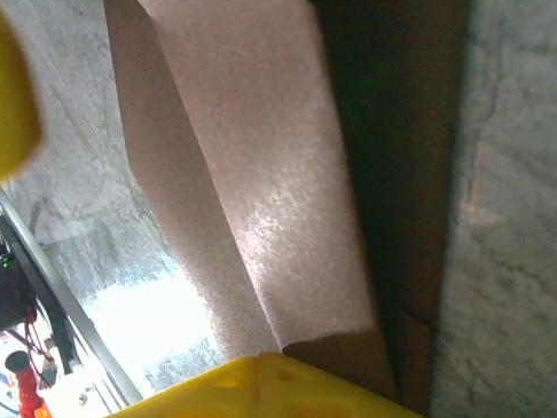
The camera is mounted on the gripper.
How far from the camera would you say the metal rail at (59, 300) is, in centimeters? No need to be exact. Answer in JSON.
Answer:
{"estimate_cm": 31}
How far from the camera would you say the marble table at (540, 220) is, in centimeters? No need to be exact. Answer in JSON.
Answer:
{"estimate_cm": 5}
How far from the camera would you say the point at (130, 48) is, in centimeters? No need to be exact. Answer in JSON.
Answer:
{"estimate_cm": 10}
